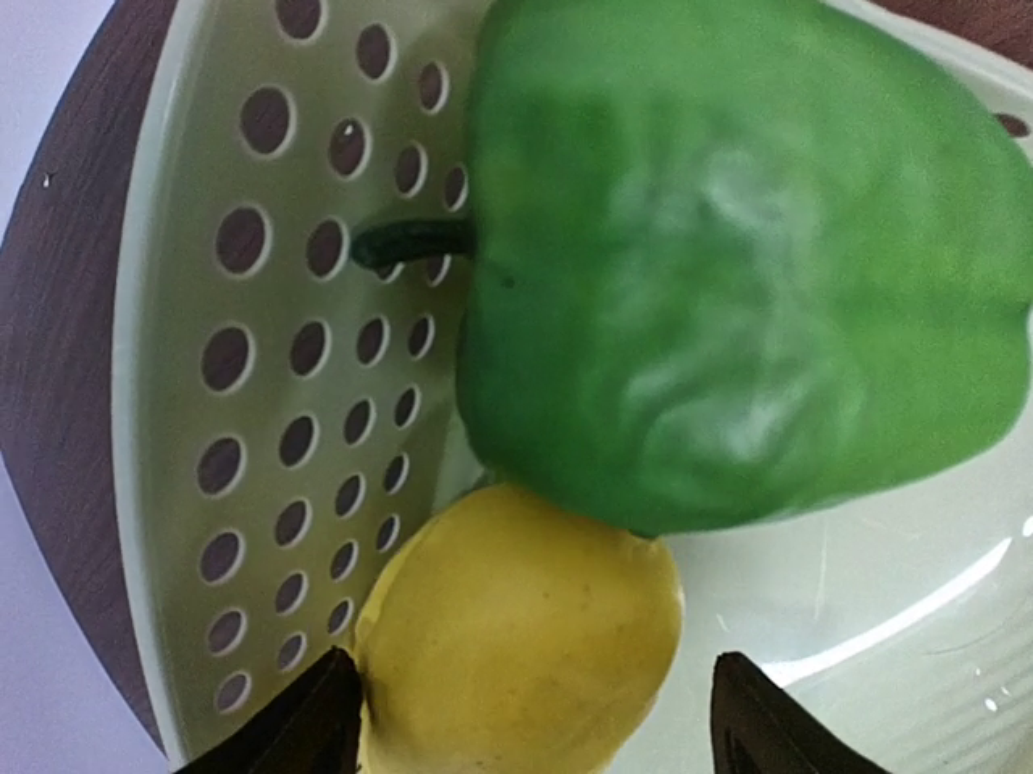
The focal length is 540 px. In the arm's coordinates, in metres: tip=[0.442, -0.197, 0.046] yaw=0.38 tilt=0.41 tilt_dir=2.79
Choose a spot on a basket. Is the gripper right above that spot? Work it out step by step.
Basket: pixel (288, 431)
Spot straight below the gripper: (536, 684)
Offset right in the image: about -0.033 m
Offset up in the image: about 0.051 m
Image right, in the arm's axes = (cos(yaw), sin(yaw)) = (cos(0.38), sin(0.38)) = (0.929, 0.371)
Image up, in the arm's axes = (-sin(yaw), cos(yaw)) = (-0.371, 0.929)
Move = offset right * image right + offset up * image up = -0.033 * (0.929, 0.371) + 0.051 * (-0.371, 0.929) = (-0.050, 0.035) m
New position = tip + move = (0.442, -0.197) + (-0.050, 0.035) = (0.392, -0.162) m
Distance to move = sqrt((-0.050)^2 + 0.035^2) = 0.061 m
Lined up (within 0.02 m)? 0.061 >= 0.02, so no
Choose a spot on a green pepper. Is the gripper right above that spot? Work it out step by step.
Green pepper: pixel (751, 297)
Spot straight below the gripper: (536, 684)
Offset right in the image: about 0.030 m
Offset up in the image: about 0.069 m
Image right, in the arm's axes = (cos(yaw), sin(yaw)) = (cos(0.38), sin(0.38)) = (0.929, 0.371)
Image up, in the arm's axes = (-sin(yaw), cos(yaw)) = (-0.371, 0.929)
Move = offset right * image right + offset up * image up = 0.030 * (0.929, 0.371) + 0.069 * (-0.371, 0.929) = (0.002, 0.075) m
New position = tip + move = (0.442, -0.197) + (0.002, 0.075) = (0.444, -0.122) m
Distance to move = sqrt(0.002^2 + 0.075^2) = 0.075 m
Lined up (within 0.02 m)? 0.075 >= 0.02, so no
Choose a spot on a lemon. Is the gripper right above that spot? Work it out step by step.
Lemon: pixel (518, 629)
Spot straight below the gripper: (536, 684)
Offset right in the image: about 0.002 m
Offset up in the image: about 0.021 m
Image right, in the arm's axes = (cos(yaw), sin(yaw)) = (cos(0.38), sin(0.38)) = (0.929, 0.371)
Image up, in the arm's axes = (-sin(yaw), cos(yaw)) = (-0.371, 0.929)
Move = offset right * image right + offset up * image up = 0.002 * (0.929, 0.371) + 0.021 * (-0.371, 0.929) = (-0.006, 0.020) m
New position = tip + move = (0.442, -0.197) + (-0.006, 0.020) = (0.436, -0.177) m
Distance to move = sqrt((-0.006)^2 + 0.020^2) = 0.021 m
Lined up (within 0.02 m)? 0.021 >= 0.02, so no
